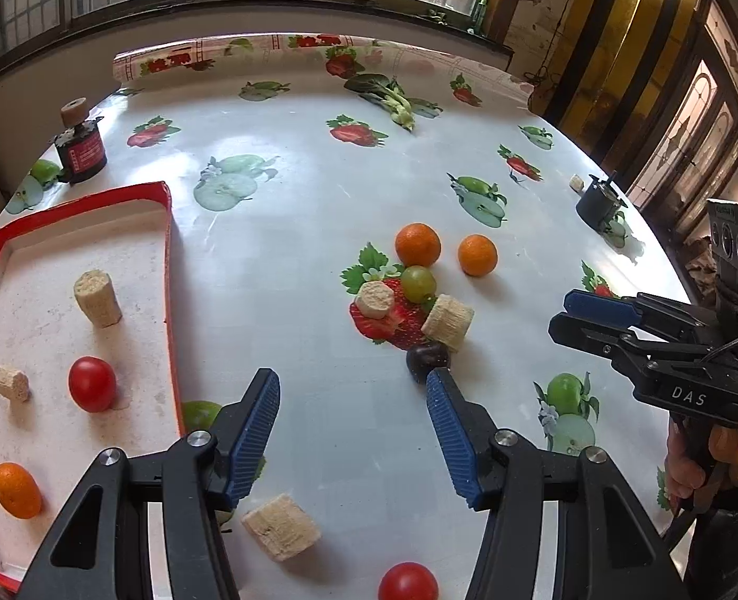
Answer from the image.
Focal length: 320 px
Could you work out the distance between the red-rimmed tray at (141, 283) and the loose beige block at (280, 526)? about 18.6 centimeters
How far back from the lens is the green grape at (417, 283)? about 22.5 centimeters
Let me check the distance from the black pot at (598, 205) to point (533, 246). about 17.4 centimeters
